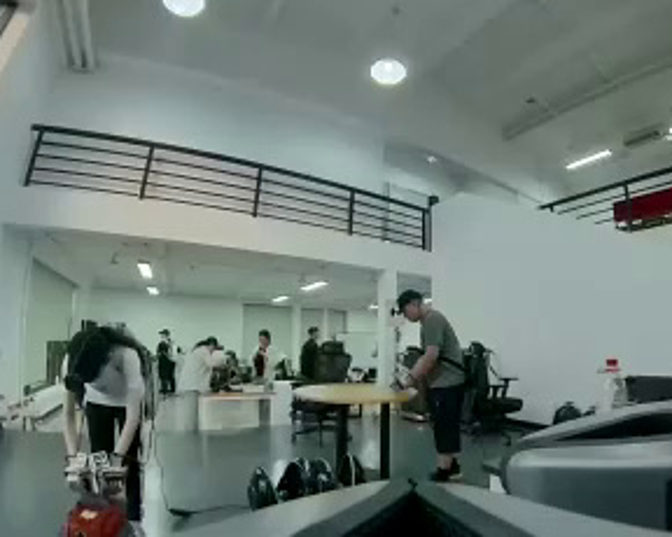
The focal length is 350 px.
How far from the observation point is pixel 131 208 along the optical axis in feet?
14.32

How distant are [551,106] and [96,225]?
804.1 cm

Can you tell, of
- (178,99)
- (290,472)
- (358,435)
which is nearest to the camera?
(290,472)

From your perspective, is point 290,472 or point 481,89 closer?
point 290,472

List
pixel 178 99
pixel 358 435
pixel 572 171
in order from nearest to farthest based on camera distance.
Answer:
pixel 358 435 < pixel 178 99 < pixel 572 171

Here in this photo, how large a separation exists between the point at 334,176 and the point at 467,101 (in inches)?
129.15

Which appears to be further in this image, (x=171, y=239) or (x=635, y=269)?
(x=171, y=239)

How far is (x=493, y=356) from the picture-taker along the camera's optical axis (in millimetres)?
4507

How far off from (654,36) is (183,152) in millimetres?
7454

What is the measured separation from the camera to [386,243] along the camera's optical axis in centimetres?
599.3

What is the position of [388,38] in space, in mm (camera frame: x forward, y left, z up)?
(5204, -707, 3710)

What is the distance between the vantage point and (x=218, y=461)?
10.218 ft

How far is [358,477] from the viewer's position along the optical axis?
196.7 cm

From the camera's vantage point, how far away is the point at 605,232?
11.185 ft

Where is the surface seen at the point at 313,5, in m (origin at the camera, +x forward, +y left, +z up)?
(4.711, 0.456, 3.851)

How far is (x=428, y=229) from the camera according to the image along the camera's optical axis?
6.42 m

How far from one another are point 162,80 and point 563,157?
878.7 centimetres

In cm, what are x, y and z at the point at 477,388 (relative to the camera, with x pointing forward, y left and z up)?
(393.2, -171.4, -148.0)

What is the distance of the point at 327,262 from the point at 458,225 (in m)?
2.25

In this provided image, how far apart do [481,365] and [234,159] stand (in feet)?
14.53

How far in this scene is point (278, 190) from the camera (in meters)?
5.42

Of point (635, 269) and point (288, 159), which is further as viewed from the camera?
point (288, 159)

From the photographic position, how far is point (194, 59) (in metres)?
4.88
